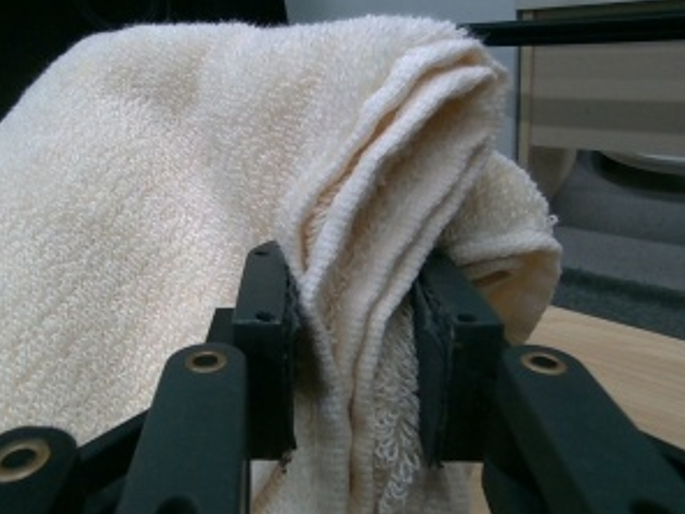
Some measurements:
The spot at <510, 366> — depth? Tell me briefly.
I'd estimate 6.9 centimeters.
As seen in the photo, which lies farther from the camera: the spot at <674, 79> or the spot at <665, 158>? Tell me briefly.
The spot at <665, 158> is farther.
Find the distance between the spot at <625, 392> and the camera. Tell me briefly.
Roughly 40.5 centimeters.
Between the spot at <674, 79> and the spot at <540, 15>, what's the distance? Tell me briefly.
Around 32.3 centimeters, point to point.
